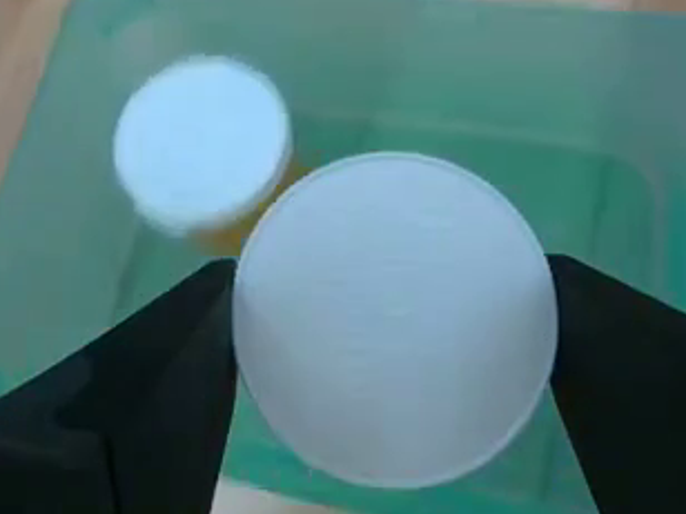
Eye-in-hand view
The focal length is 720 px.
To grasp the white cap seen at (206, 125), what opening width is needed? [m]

Something like 0.045 meters.

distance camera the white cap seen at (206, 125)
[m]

About 0.183 meters from the camera.

